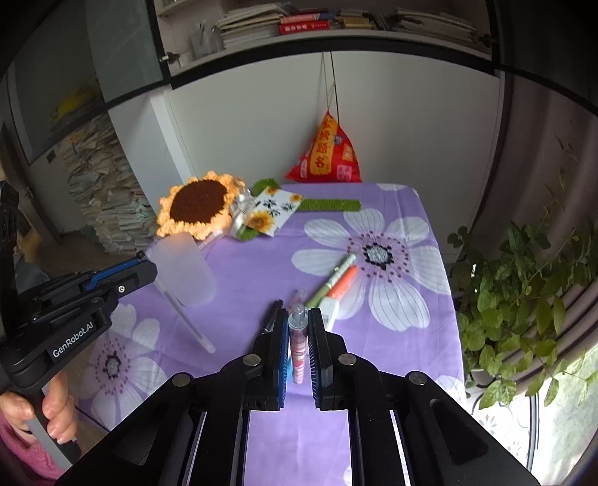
pixel x=294, y=209 camera distance ... 16.3 inches
pixel x=300, y=343 camera distance ... 4.6 inches
pixel x=370, y=270 camera distance ... 13.1 inches
pixel x=281, y=325 camera distance ... 4.1 inches
pixel x=247, y=73 camera distance ... 19.1 inches
